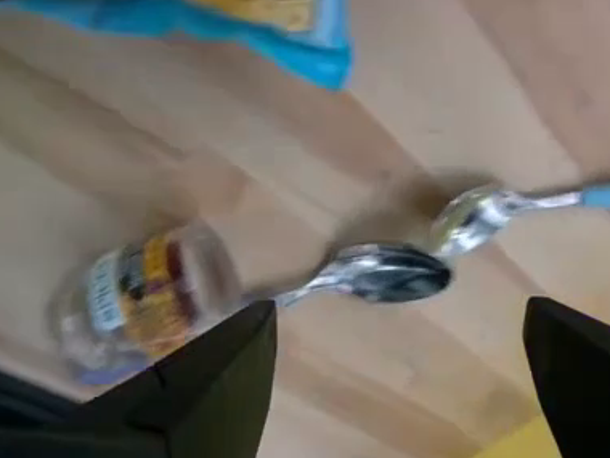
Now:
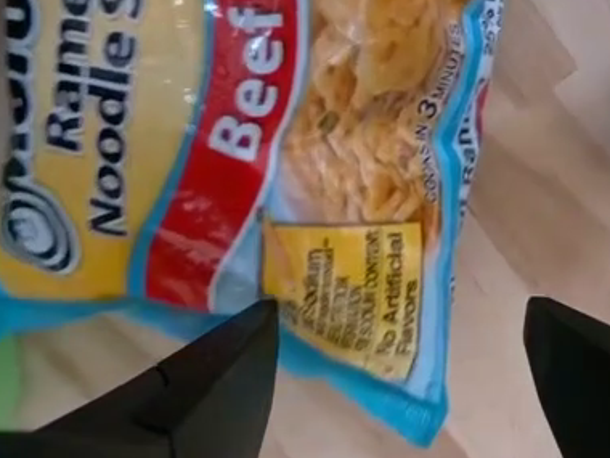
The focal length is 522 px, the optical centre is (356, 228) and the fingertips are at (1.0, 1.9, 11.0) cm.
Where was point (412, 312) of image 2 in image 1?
out of view
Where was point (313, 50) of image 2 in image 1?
out of view
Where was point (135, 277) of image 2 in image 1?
out of view
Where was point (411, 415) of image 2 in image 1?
[322, 66]
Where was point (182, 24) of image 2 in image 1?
out of view
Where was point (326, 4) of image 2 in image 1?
out of view
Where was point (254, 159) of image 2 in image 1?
out of view
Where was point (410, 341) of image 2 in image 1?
out of view
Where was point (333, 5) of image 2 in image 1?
out of view
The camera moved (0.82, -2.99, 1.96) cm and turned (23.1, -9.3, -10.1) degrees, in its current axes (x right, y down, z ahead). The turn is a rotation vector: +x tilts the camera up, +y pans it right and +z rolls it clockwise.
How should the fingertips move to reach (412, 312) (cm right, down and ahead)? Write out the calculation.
Same point in image 1: out of view, so can't triangulate
Depth by eye: about 11.6 cm
Right of the camera = (x - centre x) * depth / focal length = (412 - 356) * 11.6 / 522 = 1.2 cm
Down from the camera = (y - centre y) * depth / focal length = (312 - 228) * 11.6 / 522 = 1.9 cm
Offset = (right, down, depth) - fingertips = (1.2, 1.9, 11.6) - (1.0, 1.9, 11.0) = (0.2, 0.0, 0.6) cm
If I closed now, would that point be between the fingertips? maybe
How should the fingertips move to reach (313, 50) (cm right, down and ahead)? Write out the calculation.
Same point in image 1: out of view, so can't triangulate
Depth by eye: about 10.0 cm
Right of the camera = (x - centre x) * depth / focal length = (313 - 356) * 10.0 / 522 = -0.8 cm
Down from the camera = (y - centre y) * depth / focal length = (50 - 228) * 10.0 / 522 = -3.4 cm
Offset = (right, down, depth) - fingertips = (-0.8, -3.4, 10.0) - (1.0, 1.9, 11.0) = (-1.8, -5.3, -1.0) cm
If I closed now, would that point be between the fingertips? no
